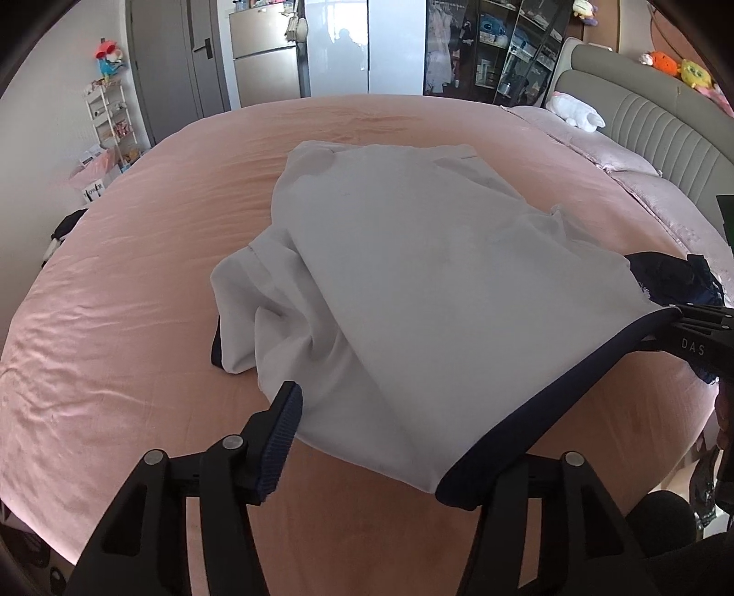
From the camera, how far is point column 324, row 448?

12.5 cm.

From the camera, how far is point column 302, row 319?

16.0 cm.

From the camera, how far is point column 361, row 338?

14.7 cm.

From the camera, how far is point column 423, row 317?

15.7 cm.

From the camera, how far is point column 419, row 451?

11.4 cm.

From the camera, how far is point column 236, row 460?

6.8 cm.

